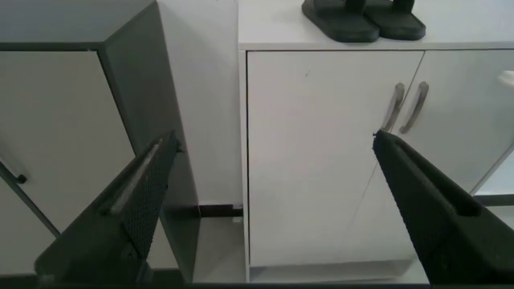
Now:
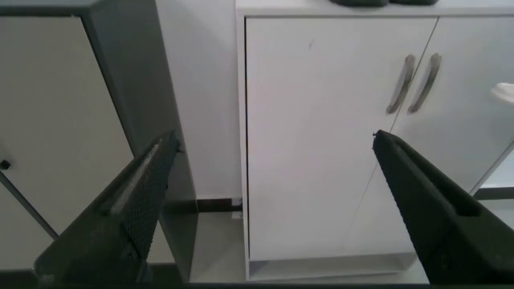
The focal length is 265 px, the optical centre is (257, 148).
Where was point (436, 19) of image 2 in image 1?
[422, 53]
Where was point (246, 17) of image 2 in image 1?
[248, 51]
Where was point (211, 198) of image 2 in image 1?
[213, 204]
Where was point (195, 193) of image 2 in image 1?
[197, 198]
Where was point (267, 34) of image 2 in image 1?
[266, 65]
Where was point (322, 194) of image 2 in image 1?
[319, 206]
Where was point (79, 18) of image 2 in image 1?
[95, 52]
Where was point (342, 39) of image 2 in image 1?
[336, 69]
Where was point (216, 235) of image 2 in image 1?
[217, 240]
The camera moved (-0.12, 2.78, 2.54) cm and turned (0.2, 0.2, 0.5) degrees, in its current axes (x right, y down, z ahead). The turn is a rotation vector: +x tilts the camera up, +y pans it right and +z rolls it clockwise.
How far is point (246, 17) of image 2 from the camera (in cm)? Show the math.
Same point in image 1: (248, 51)
Lens distortion: small
Corrected for the turn = (248, 51) rotated by (-0.2, -0.2, -0.5) degrees = (246, 52)
Disparity in y = 52 - 17 = 35 px
Pixels from centre = 52 - 148 = -96 px
Depth = (focal length * move down - pixels from centre * move ahead) / disparity = (265 * 2.78 - (-96) * 2.54) / 35 = (736.7 - (-243.84)) / 35 = 980.54 / 35 = 28.0 cm
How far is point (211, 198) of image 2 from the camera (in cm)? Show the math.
Same point in image 1: (213, 204)
Lens distortion: small
Corrected for the turn = (213, 204) rotated by (-0.2, -0.2, -0.5) degrees = (213, 205)
Disparity in y = 205 - 198 = 7 px, too small to triangulate
Depth: about 82.6 cm
